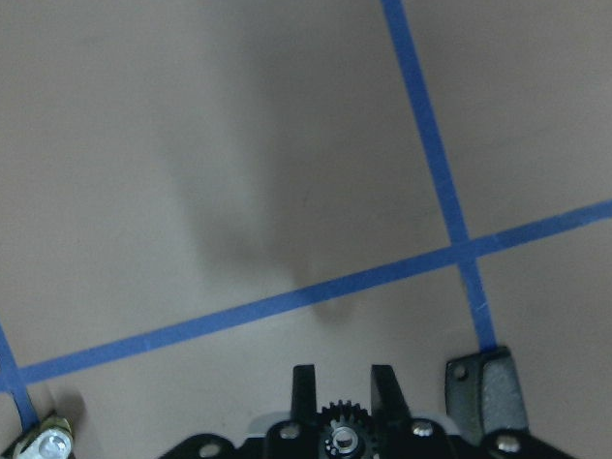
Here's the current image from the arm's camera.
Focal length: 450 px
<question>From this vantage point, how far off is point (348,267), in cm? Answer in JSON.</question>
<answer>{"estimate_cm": 23.2}</answer>
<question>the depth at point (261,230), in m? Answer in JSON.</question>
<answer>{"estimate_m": 0.227}</answer>
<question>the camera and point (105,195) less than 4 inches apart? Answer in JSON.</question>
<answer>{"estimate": false}</answer>
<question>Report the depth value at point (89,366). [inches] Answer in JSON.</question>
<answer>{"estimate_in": 9.0}</answer>
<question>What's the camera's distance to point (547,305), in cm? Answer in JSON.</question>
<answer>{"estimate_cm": 24.0}</answer>
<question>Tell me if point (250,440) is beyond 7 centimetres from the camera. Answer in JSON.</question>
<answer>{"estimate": true}</answer>
